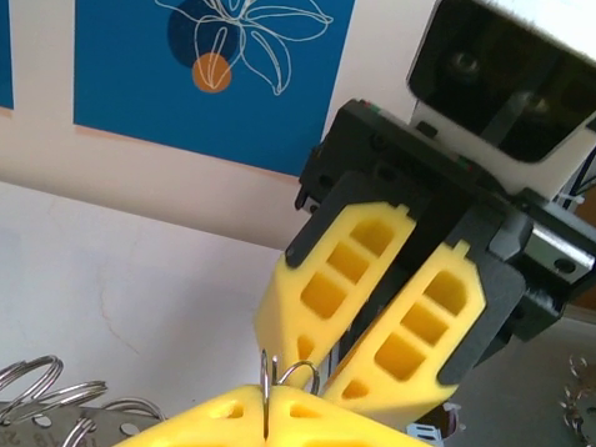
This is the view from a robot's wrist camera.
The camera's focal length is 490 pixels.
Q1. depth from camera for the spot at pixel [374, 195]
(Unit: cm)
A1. 14.9cm

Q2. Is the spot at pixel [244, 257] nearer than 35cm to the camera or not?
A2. Nope

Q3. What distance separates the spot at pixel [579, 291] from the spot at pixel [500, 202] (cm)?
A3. 4.0cm

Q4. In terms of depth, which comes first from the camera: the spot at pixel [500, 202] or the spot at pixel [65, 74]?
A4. The spot at pixel [500, 202]

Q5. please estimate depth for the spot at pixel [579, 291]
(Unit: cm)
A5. 16.2cm

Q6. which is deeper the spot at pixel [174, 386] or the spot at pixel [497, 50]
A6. The spot at pixel [174, 386]

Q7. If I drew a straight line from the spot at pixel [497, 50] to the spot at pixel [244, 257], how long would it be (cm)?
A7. 69.7cm

